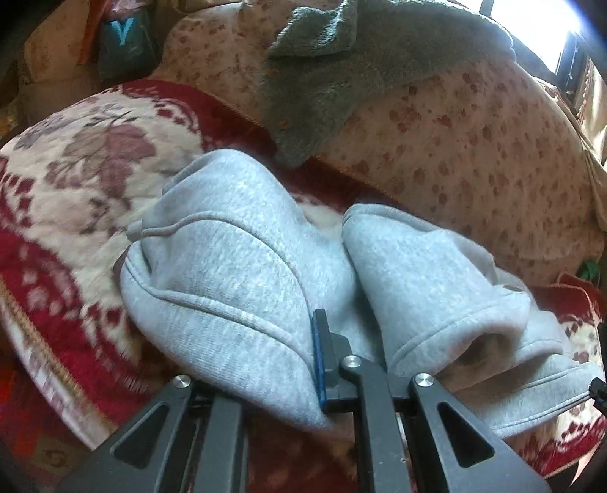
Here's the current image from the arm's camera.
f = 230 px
What's the distance to the surface at 286,90 from the camera position?
Answer: 36.2 cm.
What's the front-to-back distance from the surface at 298,352 to the surface at 104,276, relative to the camera?
Answer: 10.2 cm.
Seen from the camera, which is farther off, the surface at 454,87 or the surface at 223,385?
Answer: The surface at 454,87.
How far away does the surface at 452,82 sit from the point where this was shot?
Answer: 31.1 cm.
How far into the scene is the surface at 400,208, counting from the camera?
Answer: 40.9 cm.
how far the surface at 452,82 from the surface at 454,87
Answer: 1.2 cm.
